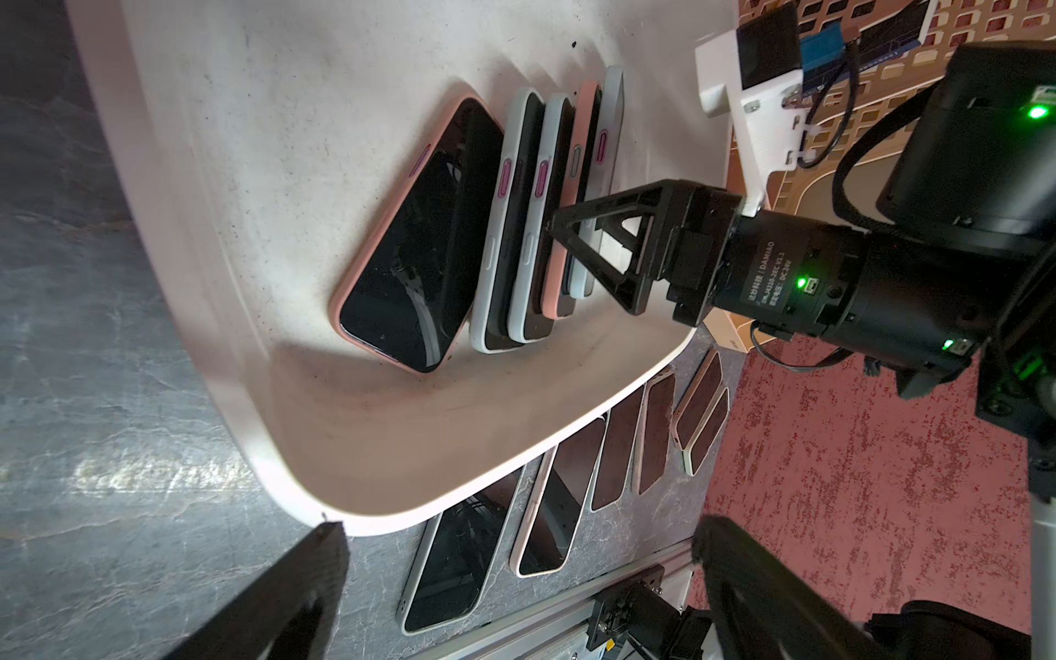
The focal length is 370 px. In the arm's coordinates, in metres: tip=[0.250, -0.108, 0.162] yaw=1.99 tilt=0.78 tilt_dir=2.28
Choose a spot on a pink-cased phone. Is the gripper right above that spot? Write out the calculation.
Pink-cased phone: pixel (419, 161)
Spot straight below the gripper: (337, 375)
Error right in the picture ≈ 0.055 m
Error up in the picture ≈ 0.102 m
Picture right, in the arm's axes = (cos(yaw), sin(yaw)) = (cos(1.99), sin(1.99)) = (-0.407, 0.913)
Picture up, in the arm's axes = (-sin(yaw), cos(yaw)) = (-0.913, -0.407)
Move = error right · picture right + error up · picture up = 0.055 · (-0.407, 0.913) + 0.102 · (-0.913, -0.407) = (-0.116, 0.009) m
Target = tip + move = (0.250, -0.108) + (-0.116, 0.009) = (0.134, -0.099) m
Length of the move = √((-0.116)² + 0.009²) = 0.116 m
Lined up (within 0.02 m)? 0.116 ≥ 0.02, so no
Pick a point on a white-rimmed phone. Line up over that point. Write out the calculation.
White-rimmed phone: pixel (529, 326)
Spot straight below the gripper: (337, 375)
Error right in the picture ≈ 0.119 m
Error up in the picture ≈ 0.006 m
Picture right, in the arm's axes = (cos(yaw), sin(yaw)) = (cos(1.99), sin(1.99)) = (-0.407, 0.913)
Picture up, in the arm's axes = (-sin(yaw), cos(yaw)) = (-0.913, -0.407)
Move = error right · picture right + error up · picture up = 0.119 · (-0.407, 0.913) + 0.006 · (-0.913, -0.407) = (-0.054, 0.106) m
Target = tip + move = (0.250, -0.108) + (-0.054, 0.106) = (0.196, -0.002) m
Length of the move = √((-0.054)² + 0.106²) = 0.119 m
Lined up before moving (within 0.02 m)? 0.119 ≥ 0.02, so no
